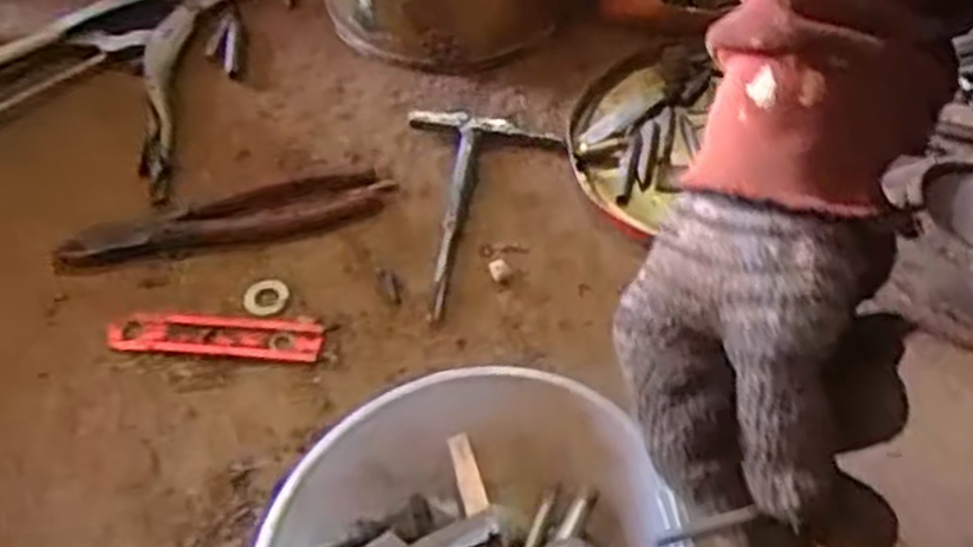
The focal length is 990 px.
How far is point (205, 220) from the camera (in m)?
0.565
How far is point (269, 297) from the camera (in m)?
0.541
